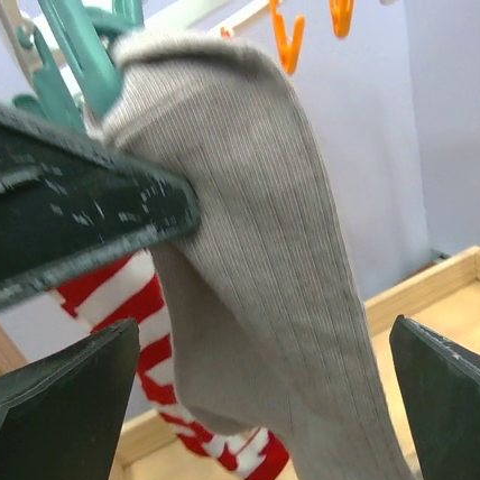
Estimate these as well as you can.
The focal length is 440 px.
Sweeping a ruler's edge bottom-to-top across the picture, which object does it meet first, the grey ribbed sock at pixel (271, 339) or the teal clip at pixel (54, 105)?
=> the grey ribbed sock
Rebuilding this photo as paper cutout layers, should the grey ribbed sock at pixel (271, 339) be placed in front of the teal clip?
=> yes
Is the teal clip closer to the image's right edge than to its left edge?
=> no
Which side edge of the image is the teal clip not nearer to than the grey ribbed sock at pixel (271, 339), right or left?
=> right
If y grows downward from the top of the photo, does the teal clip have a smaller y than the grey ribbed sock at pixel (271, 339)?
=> yes
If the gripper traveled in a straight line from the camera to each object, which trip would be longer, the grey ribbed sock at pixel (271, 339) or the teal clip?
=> the teal clip
